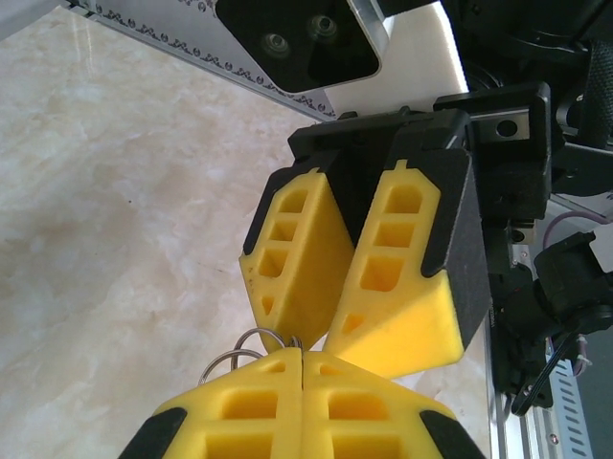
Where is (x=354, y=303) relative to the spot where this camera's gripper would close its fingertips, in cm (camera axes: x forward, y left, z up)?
(0.5, -1.4, 1.6)

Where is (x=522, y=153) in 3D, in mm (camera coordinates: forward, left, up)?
(124, -74, 26)

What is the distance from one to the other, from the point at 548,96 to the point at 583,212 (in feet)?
2.30

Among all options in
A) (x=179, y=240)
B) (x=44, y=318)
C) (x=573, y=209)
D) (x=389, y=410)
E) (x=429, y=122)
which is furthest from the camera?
(x=573, y=209)

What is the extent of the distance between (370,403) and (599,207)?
0.79 metres

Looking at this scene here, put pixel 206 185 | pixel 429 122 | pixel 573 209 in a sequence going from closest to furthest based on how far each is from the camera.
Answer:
1. pixel 429 122
2. pixel 206 185
3. pixel 573 209

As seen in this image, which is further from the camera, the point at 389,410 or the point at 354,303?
the point at 354,303

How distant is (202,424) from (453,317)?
0.07 m

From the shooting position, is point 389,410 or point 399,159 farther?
point 399,159

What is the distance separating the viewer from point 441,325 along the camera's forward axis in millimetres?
96

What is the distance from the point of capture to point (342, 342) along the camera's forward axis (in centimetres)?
9.5

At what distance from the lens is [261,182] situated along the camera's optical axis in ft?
1.59

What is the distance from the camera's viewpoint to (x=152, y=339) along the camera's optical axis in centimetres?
33.8

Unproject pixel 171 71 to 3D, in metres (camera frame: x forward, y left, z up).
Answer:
(0.554, 0.190, 0.239)

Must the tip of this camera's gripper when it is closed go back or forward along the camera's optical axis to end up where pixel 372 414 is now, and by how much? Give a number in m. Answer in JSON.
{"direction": "back", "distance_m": 0.021}

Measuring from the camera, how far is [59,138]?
42.7 cm

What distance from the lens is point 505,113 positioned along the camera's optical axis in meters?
0.12

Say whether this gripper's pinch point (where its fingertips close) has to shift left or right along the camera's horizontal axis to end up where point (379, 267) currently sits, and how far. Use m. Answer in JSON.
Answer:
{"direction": "right", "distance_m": 0.021}

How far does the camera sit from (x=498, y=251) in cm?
14.2

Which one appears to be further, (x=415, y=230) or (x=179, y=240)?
(x=179, y=240)

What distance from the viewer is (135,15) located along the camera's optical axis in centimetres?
63.5

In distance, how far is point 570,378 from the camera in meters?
0.46

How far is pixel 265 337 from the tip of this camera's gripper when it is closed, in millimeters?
19

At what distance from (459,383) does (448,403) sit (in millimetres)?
28

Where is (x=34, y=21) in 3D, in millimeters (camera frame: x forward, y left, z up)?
(529, 376, 300)

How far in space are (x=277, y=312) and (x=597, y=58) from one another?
173 mm

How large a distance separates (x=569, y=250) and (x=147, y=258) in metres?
0.43
